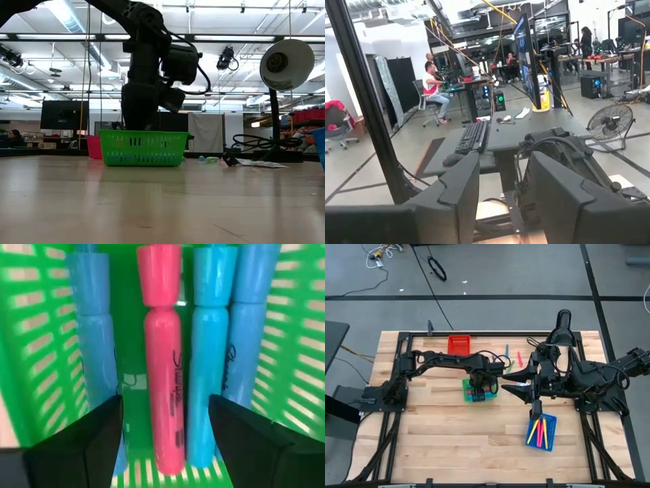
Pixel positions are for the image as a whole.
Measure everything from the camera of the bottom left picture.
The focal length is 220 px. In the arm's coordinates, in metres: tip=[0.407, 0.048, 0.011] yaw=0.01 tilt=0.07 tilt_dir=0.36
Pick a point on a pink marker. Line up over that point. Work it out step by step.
Pink marker: at (162, 373)
Going straight down, the gripper lands at: (167, 404)
Error right in the image ≈ -0.003 m
Error up in the image ≈ 0.017 m
Image right, in the arm's axes = (cos(yaw), sin(yaw)) = (cos(0.01), sin(0.01)) = (1.000, 0.010)
Image up, in the arm's axes = (-sin(yaw), cos(yaw)) = (-0.010, 1.000)
Move = error right * image right + error up * image up = -0.003 * (1.000, 0.010) + 0.017 * (-0.010, 1.000) = (-0.003, 0.017) m
New position = tip + move = (0.407, 0.048) + (-0.003, 0.017) = (0.404, 0.065) m
Length of the move = sqrt((-0.003)^2 + 0.017^2) = 0.017 m
Lined up before moving (within 0.02 m)? 0.017 < 0.02, so yes
